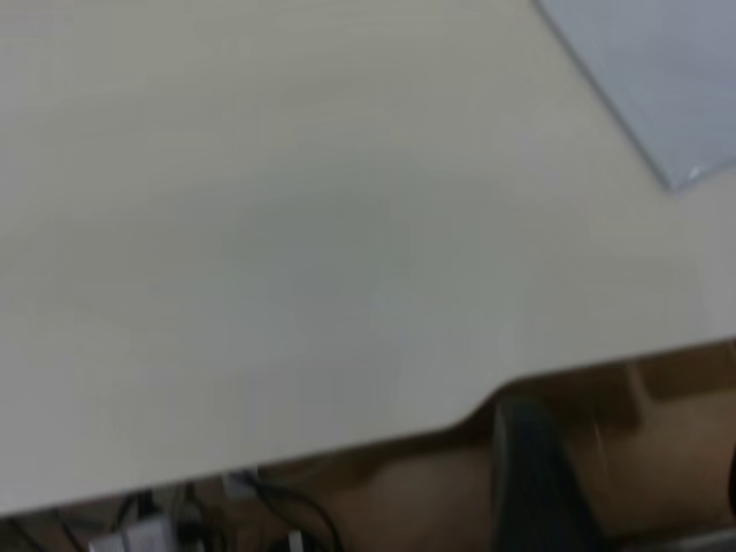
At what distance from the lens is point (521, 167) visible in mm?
539

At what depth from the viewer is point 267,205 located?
530 millimetres

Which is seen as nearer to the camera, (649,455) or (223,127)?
(223,127)

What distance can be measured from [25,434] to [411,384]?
264 millimetres

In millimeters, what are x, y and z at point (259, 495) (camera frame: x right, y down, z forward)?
(-189, 343, 1150)

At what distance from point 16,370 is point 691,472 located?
108.2cm

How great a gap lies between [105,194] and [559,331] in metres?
0.350

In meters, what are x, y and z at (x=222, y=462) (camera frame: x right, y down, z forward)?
(-0.103, 0.121, 0.477)

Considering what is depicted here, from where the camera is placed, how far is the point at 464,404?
48.9 cm

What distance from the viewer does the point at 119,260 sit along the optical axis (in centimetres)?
51.7

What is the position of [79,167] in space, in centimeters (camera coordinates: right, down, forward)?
(-22.4, -8.9, 53.8)

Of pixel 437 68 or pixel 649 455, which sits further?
pixel 649 455

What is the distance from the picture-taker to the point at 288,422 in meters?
0.485

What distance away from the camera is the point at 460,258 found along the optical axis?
1.701 ft

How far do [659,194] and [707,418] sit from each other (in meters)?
0.832

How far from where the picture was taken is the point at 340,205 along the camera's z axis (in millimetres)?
530

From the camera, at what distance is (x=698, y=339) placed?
50.4cm

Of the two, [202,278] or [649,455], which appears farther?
[649,455]

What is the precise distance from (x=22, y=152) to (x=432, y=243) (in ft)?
1.047

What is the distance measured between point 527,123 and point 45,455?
1.384ft

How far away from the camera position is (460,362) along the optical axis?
497 millimetres
